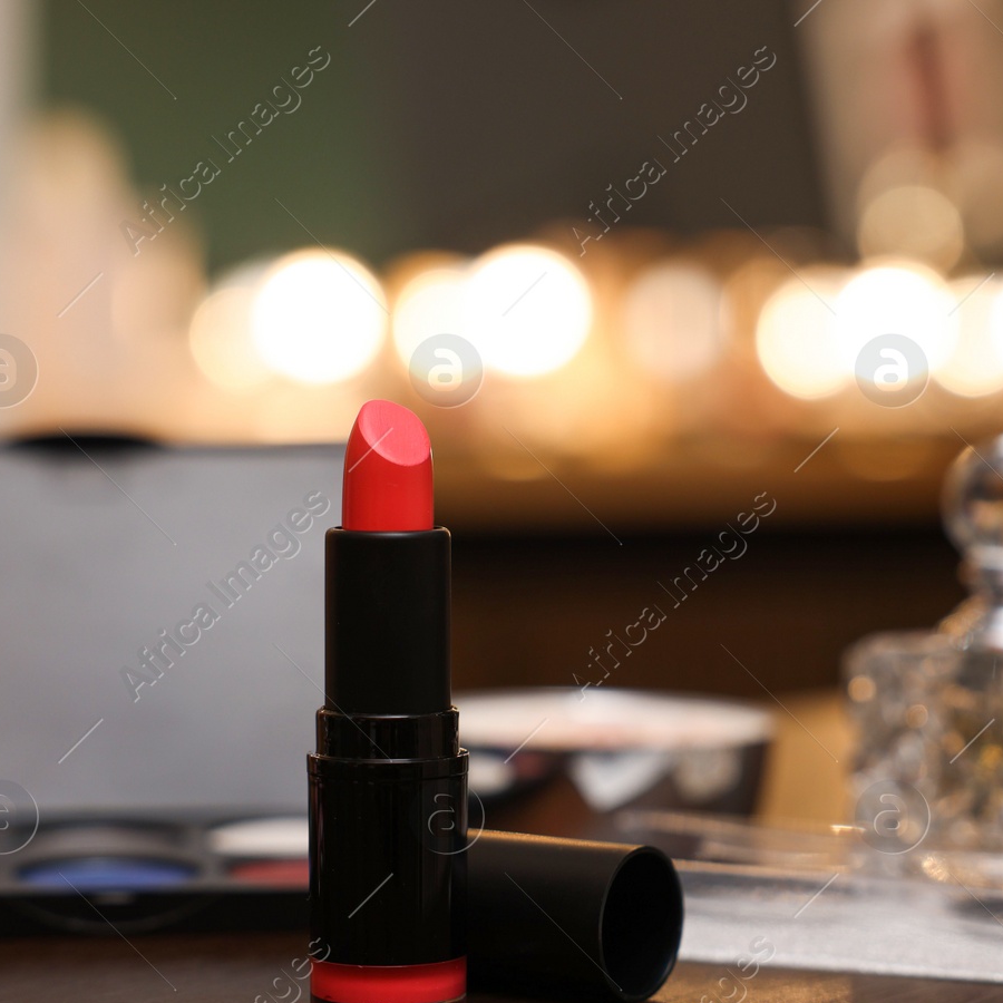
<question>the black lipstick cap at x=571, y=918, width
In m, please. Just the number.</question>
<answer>0.025</answer>
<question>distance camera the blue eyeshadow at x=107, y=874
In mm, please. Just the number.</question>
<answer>447</answer>
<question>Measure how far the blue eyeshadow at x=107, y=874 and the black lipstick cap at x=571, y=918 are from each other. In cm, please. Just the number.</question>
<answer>10.0</answer>
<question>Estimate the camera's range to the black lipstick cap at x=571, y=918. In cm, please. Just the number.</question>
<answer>39.4</answer>
